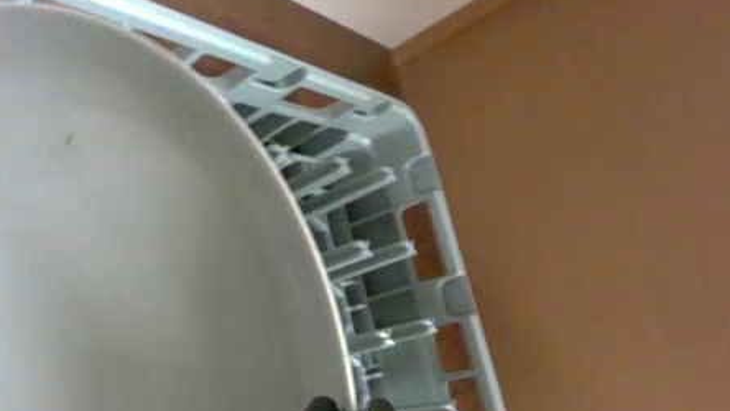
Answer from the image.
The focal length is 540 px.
The depth at the grey plate at (58,263) is 12.9 centimeters.
The depth at the point at (426,184) is 41.4 centimeters.
The depth at the point at (244,106) is 33.1 centimeters.
The depth at the point at (92,400) is 12.5 centimeters.
The depth at the point at (577,140) is 55.9 centimeters.
The depth at the point at (554,313) is 54.2 centimeters.
